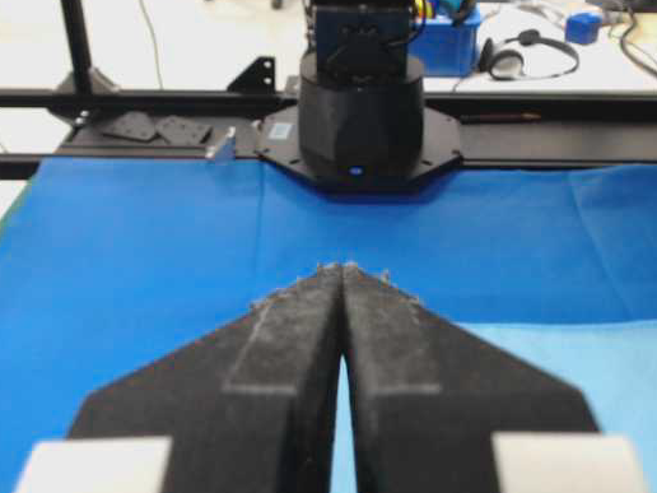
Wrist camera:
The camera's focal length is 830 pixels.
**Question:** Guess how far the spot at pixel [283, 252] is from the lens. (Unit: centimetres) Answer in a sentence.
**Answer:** From the look of it, the spot at pixel [283, 252] is 66.6cm from the camera.

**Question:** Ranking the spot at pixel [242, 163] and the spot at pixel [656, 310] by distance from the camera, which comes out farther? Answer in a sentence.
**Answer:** Out of the spot at pixel [242, 163] and the spot at pixel [656, 310], the one further from the camera is the spot at pixel [242, 163].

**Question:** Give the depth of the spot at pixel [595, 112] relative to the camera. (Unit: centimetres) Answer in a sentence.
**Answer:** The picture puts the spot at pixel [595, 112] at a depth of 85.2cm.

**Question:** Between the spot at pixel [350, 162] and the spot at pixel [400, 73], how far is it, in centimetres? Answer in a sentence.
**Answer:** A straight line from the spot at pixel [400, 73] to the spot at pixel [350, 162] would be 9.0cm long.

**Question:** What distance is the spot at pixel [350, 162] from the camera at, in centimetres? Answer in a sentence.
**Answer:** The camera is separated from the spot at pixel [350, 162] by 72.0cm.

